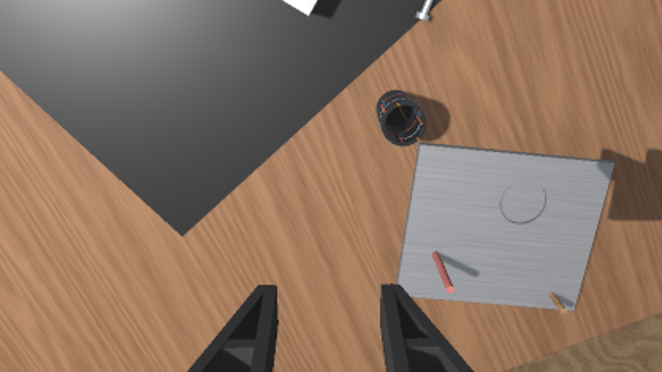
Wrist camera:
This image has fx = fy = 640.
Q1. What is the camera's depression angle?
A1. 71°

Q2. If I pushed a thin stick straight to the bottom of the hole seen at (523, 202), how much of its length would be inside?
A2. 0.3 centimeters

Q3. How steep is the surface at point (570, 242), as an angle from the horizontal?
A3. 0°

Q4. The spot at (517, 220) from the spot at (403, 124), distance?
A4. 12.2 centimeters

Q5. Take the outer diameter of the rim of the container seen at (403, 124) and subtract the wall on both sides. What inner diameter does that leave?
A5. 2.6 centimeters

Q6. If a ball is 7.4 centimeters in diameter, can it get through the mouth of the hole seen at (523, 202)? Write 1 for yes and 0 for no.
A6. 0

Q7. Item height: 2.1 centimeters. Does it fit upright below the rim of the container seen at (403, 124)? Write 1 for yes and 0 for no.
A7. 1

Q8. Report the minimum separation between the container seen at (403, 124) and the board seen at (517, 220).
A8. 1.7 centimeters

